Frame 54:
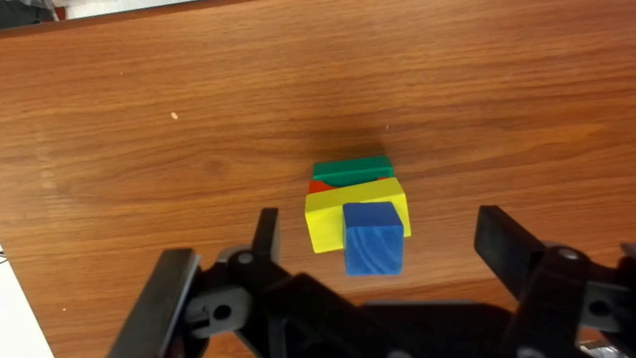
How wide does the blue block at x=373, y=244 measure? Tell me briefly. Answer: Probably around 1.1 inches.
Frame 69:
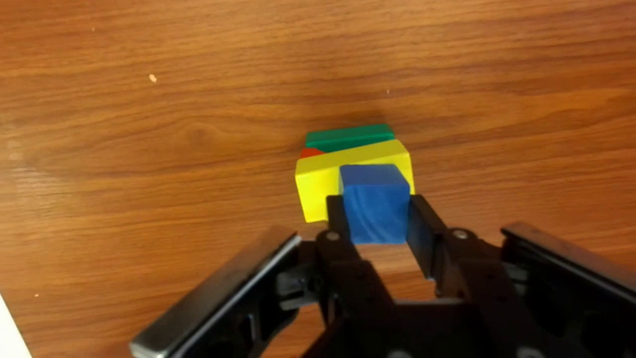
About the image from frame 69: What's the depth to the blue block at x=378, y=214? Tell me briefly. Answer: 6.3 inches or so.
